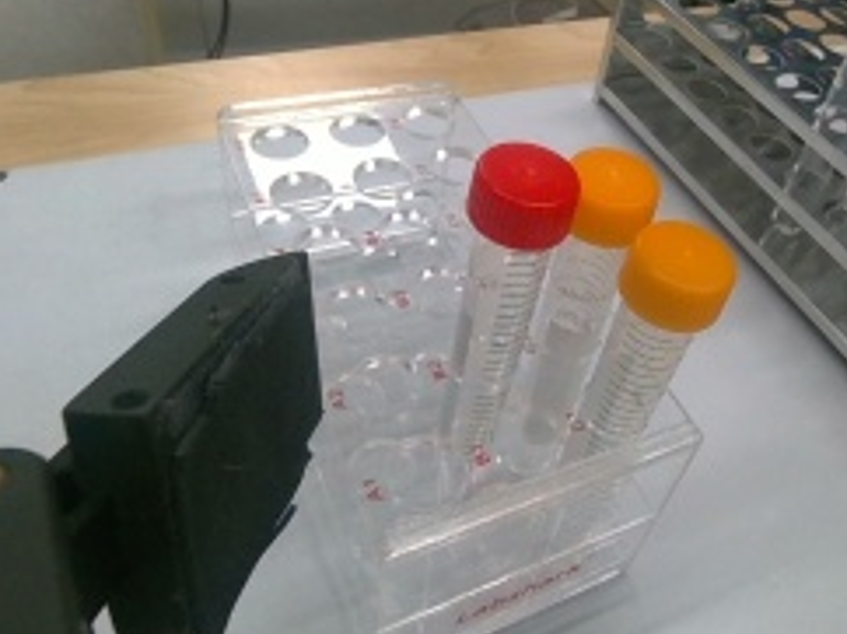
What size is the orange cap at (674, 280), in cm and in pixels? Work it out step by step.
Actual span: about 2.1 cm
Opposite edges: (653, 324), (700, 230)
Span in the image = sqrt((700 - 653)^2 + (324 - 230)^2) = 105 px
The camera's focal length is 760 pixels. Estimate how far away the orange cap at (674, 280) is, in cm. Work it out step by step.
Depth = focal length * actual span / span in the image = 760 * 2.1 / 105 = 15.2 cm
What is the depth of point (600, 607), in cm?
21.8
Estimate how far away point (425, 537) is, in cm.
14.7
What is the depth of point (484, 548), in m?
0.168
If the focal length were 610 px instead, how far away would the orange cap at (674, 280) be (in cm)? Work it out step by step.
Depth = focal length * actual span / span in the image = 610 * 2.1 / 105 = 12.2 cm
